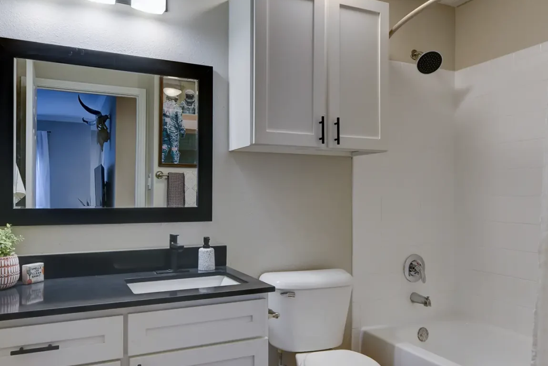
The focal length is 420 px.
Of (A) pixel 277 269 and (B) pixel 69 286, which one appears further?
(A) pixel 277 269

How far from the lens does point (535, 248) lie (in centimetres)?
238

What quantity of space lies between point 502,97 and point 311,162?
1.26 metres

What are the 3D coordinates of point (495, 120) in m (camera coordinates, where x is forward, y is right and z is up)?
(2.65, 1.37, 0.39)

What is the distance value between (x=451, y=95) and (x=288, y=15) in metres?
1.44

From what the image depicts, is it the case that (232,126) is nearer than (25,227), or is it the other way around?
(25,227)

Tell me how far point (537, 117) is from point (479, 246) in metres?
0.85

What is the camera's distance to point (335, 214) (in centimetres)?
247

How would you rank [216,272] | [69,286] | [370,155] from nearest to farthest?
1. [69,286]
2. [216,272]
3. [370,155]

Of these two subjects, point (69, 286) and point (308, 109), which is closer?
point (69, 286)

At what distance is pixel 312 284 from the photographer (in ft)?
6.93

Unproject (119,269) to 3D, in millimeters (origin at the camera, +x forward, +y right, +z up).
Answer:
(1916, -713, -402)

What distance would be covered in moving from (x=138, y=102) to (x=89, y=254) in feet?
2.45

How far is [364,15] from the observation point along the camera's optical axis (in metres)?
2.23

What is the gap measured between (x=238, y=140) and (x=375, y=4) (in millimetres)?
1025

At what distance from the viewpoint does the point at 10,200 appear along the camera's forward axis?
175 centimetres

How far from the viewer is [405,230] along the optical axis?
8.79 ft

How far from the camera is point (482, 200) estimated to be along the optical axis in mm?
2704

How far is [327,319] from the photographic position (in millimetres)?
2156

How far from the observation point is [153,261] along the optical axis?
1980 mm

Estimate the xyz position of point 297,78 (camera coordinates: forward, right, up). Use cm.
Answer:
(205, 11, 50)

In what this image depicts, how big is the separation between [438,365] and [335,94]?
1.42m

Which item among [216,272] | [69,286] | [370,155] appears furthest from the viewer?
[370,155]
